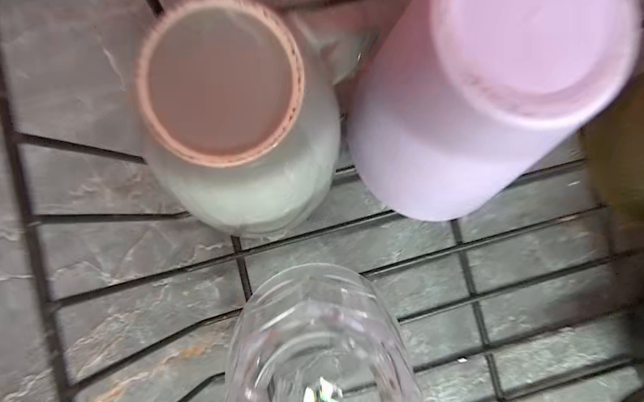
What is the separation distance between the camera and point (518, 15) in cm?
14.8

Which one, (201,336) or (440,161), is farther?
(201,336)

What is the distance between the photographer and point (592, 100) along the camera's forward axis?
0.148 meters

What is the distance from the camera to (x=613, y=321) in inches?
11.86

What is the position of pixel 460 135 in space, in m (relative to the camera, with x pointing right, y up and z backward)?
(0.043, 0.019, -0.166)

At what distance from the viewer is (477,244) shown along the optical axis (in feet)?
0.975

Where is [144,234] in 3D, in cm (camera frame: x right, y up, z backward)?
(-9.2, -1.7, -29.5)

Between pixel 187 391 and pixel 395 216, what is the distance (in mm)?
139

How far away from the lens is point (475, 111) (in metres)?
0.149

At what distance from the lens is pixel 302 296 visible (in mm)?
192

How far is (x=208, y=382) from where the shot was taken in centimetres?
28.8

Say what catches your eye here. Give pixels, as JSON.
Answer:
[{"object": "clear glass", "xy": [318, 387]}]

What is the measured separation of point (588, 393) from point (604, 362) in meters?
0.019

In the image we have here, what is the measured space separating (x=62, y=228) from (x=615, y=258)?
293 mm

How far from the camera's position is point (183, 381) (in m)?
0.289

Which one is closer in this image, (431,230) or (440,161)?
(440,161)

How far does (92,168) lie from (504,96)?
0.227 meters

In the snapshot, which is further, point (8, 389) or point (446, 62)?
point (8, 389)
